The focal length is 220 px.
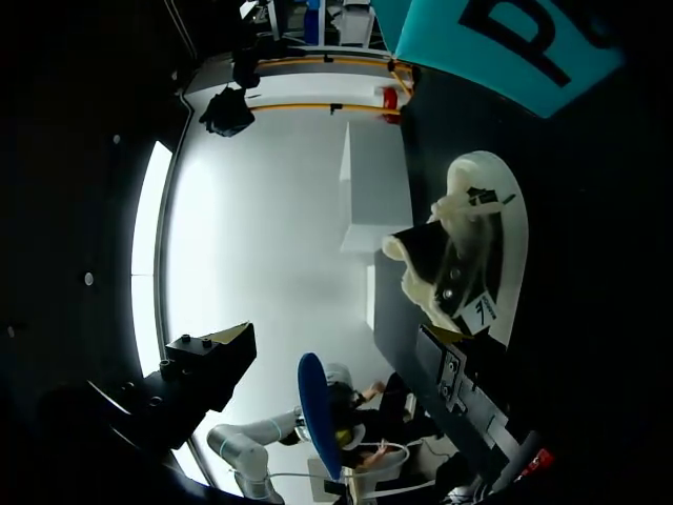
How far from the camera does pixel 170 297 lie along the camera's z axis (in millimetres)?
1634

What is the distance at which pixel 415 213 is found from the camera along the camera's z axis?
45.6cm

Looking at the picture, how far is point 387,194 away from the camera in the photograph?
18.89 inches

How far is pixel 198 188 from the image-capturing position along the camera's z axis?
1.735 m

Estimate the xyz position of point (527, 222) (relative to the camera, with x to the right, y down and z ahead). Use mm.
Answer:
(180, -26, 153)

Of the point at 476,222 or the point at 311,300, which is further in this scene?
the point at 311,300

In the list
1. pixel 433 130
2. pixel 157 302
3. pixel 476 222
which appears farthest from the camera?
pixel 157 302

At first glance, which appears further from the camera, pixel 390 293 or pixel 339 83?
pixel 339 83

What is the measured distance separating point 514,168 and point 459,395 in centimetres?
22.4

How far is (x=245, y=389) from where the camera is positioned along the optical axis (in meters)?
1.589

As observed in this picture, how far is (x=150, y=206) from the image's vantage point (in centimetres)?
142.2

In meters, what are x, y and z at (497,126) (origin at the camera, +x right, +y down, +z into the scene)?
(0.186, -0.142, 0.177)

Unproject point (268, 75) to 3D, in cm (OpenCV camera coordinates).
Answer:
(-66.3, -167.7, 157.2)

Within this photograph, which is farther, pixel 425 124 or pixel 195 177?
pixel 195 177

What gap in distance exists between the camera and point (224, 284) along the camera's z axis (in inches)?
65.89

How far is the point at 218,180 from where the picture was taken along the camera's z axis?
1744mm

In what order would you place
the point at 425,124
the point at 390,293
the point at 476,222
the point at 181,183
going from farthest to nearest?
the point at 181,183 → the point at 390,293 → the point at 425,124 → the point at 476,222

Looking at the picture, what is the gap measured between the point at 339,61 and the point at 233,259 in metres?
1.950

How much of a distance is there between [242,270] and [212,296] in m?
0.368

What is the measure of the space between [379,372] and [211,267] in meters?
1.688

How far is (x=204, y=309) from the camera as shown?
1645mm

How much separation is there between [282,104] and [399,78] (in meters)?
1.082

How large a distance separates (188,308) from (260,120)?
188.9 cm
